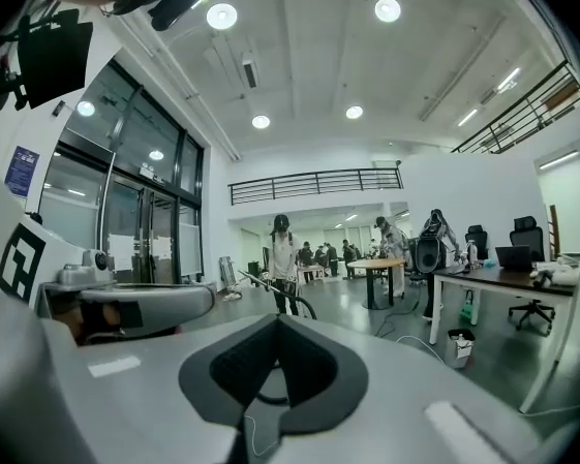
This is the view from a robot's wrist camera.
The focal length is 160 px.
Checking: how far is the spot at (326,112) from my camera right now? [metres] Digits only.
Answer: 4.81
Please identify which of the spot at (387,228) and the spot at (267,93) is nearest the camera.
Answer: spot at (387,228)
Has the spot at (201,215) got more than 5 metres of space between it and the camera? (Y/N)
Answer: N.
Would you say the spot at (261,113) sits under 7 metres away from the camera? (Y/N)
Answer: Y.
